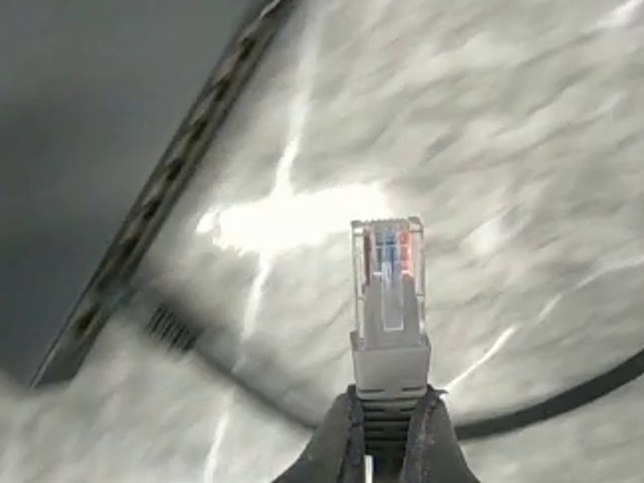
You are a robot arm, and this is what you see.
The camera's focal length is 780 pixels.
**Question:** Tell me the distance from the viewpoint to the spot at pixel column 611, row 368.
**Answer:** The spot at pixel column 611, row 368 sits about 22.9cm away.

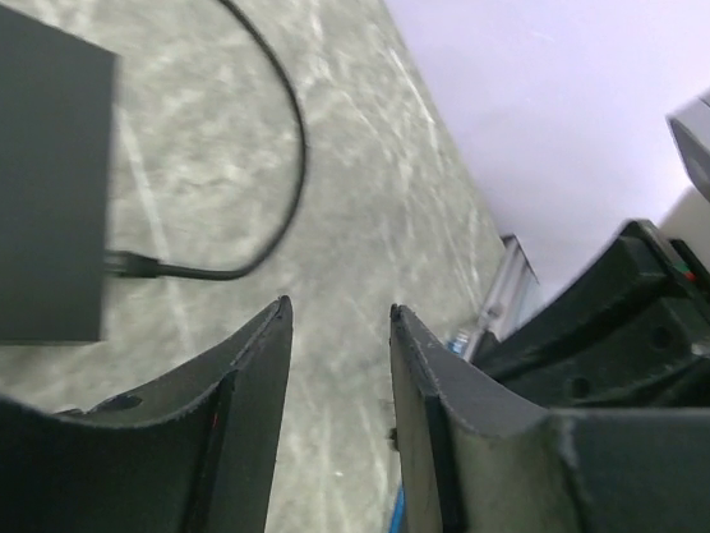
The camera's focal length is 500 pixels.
**Question:** Tell me the distance from the viewpoint to the spot at pixel column 77, row 93.
**Answer:** The spot at pixel column 77, row 93 sits about 25.3cm away.

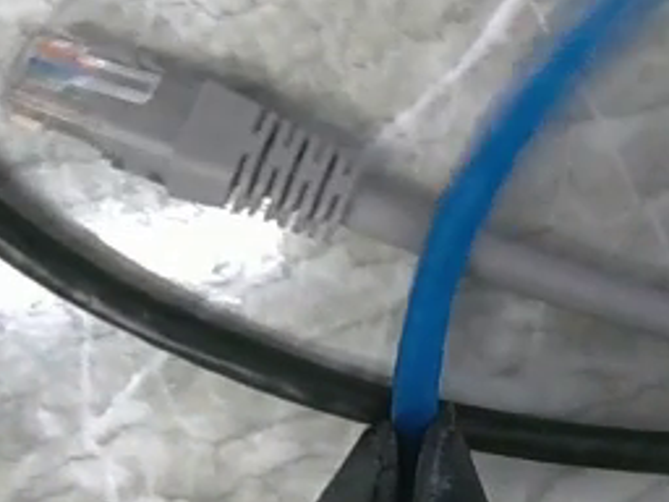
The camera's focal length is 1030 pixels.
**Question:** Tell me the distance from the viewpoint to the spot at pixel column 652, row 270.
**Answer:** The spot at pixel column 652, row 270 sits about 14.1cm away.

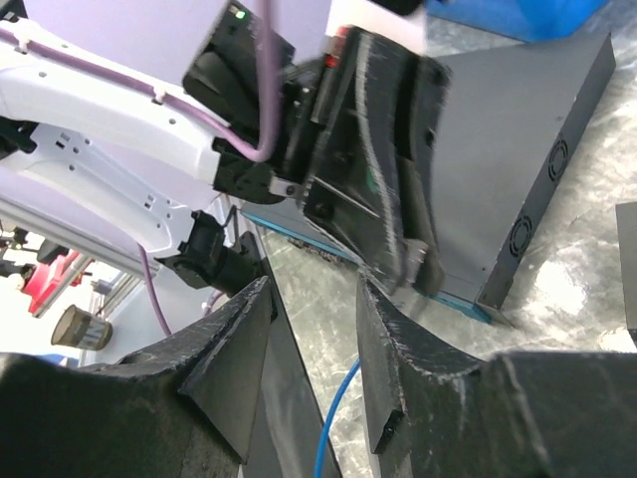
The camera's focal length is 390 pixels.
**Question:** Tell me the distance from the viewpoint to the spot at pixel column 60, row 198.
**Answer:** The spot at pixel column 60, row 198 sits about 70.1cm away.

